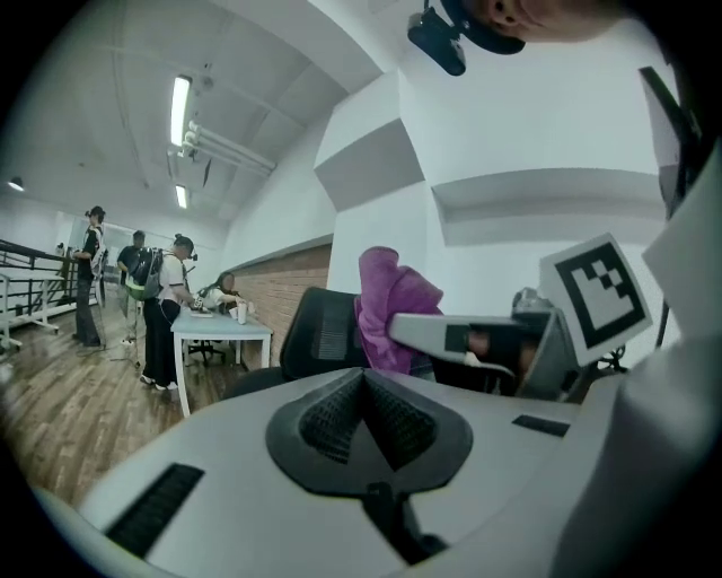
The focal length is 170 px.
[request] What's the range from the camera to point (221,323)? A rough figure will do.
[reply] Estimated at 1381 millimeters.
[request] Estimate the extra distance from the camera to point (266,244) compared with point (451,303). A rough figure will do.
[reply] 922 millimeters.
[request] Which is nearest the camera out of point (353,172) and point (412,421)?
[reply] Point (412,421), by the look of it.
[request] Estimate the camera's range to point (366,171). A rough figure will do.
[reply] Approximately 542 millimeters.
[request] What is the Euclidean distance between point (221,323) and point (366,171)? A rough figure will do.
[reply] About 1798 millimeters.
